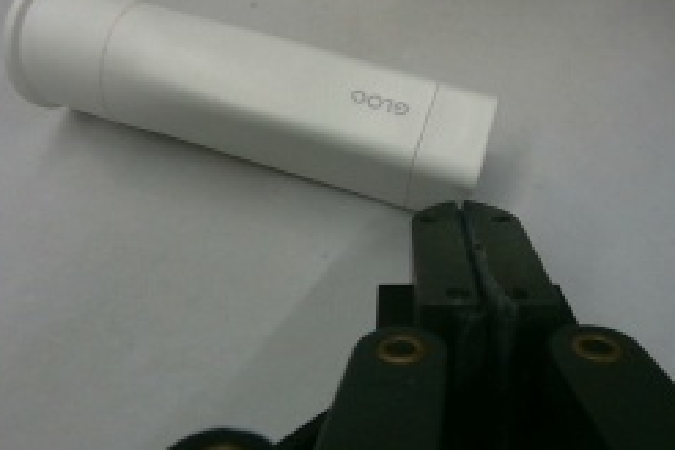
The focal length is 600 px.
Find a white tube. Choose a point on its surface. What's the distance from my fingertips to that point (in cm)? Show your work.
Where the fingertips would meet: at (465, 245), depth ≈ 11.2 cm
White tube: at (341, 122), depth ≈ 10.3 cm
Ahead = object depth - fingertip depth = 10.3 - 11.2 = -0.9 cm
Right of the fingertips ≈ -2.2 cm
Down from the fingertips ≈ -2.2 cm
Straight-line distance = sqrt(ahead^2 + right^2 + down^2) = sqrt((-0.9)^2 + (-2.2)^2 + (-2.2)^2) = 3.2 cm
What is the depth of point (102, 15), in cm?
10.7
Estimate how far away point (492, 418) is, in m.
0.075
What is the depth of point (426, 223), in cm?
9.7
